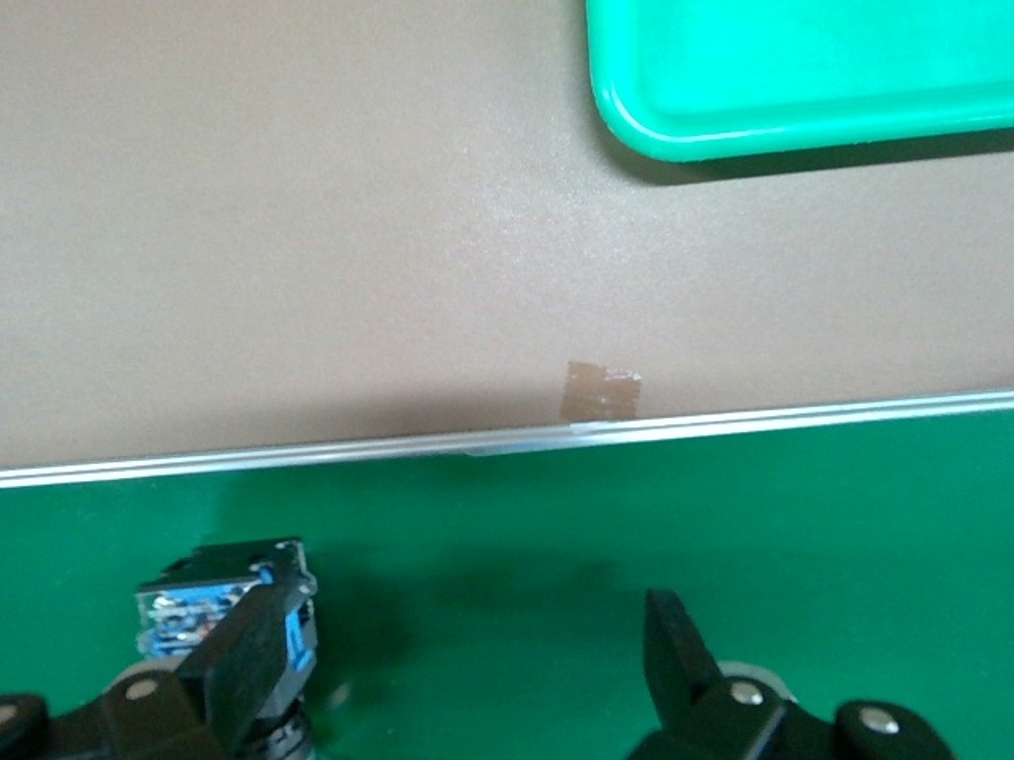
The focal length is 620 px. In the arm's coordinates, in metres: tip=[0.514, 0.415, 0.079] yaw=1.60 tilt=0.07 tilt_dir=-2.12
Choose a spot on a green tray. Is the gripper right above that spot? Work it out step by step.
Green tray: pixel (699, 79)
Where the gripper would land: (476, 585)
Error right in the image ≈ 0.079 m
Error up in the image ≈ 0.166 m
Image right, in the arm's axes = (cos(yaw), sin(yaw)) = (cos(1.60), sin(1.60)) = (-0.029, 1.000)
Image up, in the arm's axes = (-sin(yaw), cos(yaw)) = (-1.000, -0.029)
Move = error right · image right + error up · image up = 0.079 · (-0.029, 1.000) + 0.166 · (-1.000, -0.029) = (-0.168, 0.074) m
Target = tip + move = (0.514, 0.415) + (-0.168, 0.074) = (0.346, 0.489) m
Distance to move = √((-0.168)² + 0.074²) = 0.184 m
Lined up (within 0.02 m)? 0.184 ≥ 0.02, so no
